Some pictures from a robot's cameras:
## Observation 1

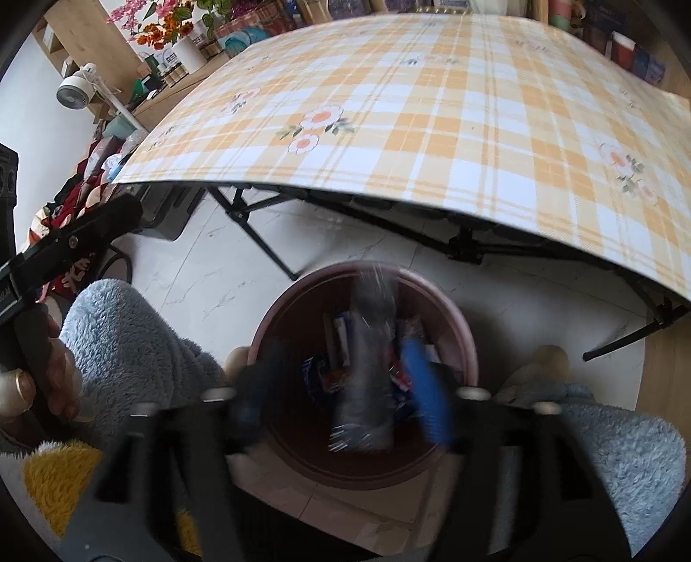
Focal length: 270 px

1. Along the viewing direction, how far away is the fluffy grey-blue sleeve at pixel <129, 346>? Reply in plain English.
Somewhere near 22.1 centimeters.
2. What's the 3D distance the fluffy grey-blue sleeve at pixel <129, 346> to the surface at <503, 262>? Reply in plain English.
About 76.1 centimeters apart.
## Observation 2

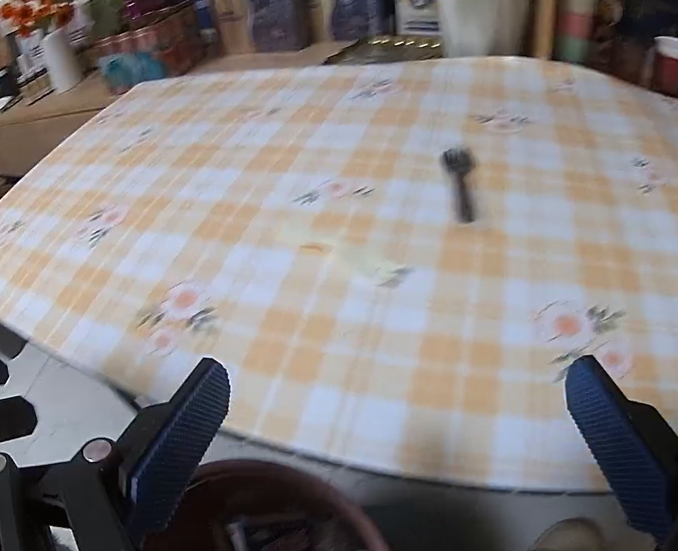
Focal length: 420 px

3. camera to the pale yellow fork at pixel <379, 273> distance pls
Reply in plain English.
29.5 centimeters, roughly.
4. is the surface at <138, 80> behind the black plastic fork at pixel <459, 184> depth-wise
yes
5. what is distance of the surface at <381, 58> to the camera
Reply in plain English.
Roughly 70.1 centimeters.
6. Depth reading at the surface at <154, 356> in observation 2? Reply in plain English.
The surface at <154, 356> in observation 2 sits about 27.0 centimeters away.
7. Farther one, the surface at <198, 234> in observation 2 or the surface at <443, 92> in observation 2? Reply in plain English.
the surface at <443, 92> in observation 2
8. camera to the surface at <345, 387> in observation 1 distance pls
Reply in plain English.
About 33.5 centimeters from the camera.
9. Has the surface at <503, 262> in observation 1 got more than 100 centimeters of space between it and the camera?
no
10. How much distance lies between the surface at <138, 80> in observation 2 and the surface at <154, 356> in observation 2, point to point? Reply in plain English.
The distance is about 76.4 centimeters.
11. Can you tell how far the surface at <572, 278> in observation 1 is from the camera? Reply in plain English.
The depth is 52.1 centimeters.
